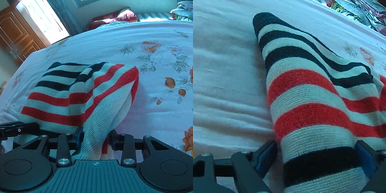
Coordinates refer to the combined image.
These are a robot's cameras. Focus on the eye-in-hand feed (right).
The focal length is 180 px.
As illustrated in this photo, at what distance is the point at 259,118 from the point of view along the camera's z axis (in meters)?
0.173

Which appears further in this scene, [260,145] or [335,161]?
[260,145]

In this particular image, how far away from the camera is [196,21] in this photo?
21.2cm

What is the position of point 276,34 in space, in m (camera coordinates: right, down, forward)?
(-0.016, -0.070, 0.198)

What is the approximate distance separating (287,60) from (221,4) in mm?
189

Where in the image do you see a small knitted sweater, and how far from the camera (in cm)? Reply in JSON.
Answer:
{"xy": [311, 92], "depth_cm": 14.9}

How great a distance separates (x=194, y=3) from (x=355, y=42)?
0.366 meters

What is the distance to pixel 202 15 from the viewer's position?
0.224m

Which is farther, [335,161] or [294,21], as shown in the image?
[294,21]

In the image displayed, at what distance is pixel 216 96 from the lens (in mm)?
166

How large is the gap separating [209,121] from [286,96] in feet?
0.237

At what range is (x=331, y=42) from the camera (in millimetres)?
352

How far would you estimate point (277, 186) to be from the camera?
0.138 metres

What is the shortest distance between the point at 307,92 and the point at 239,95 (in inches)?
2.88

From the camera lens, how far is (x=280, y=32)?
0.202m

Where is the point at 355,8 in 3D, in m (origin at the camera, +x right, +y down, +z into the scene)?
(0.485, -0.692, 1.219)

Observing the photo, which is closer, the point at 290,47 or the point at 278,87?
the point at 278,87

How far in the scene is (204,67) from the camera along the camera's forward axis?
0.179 meters
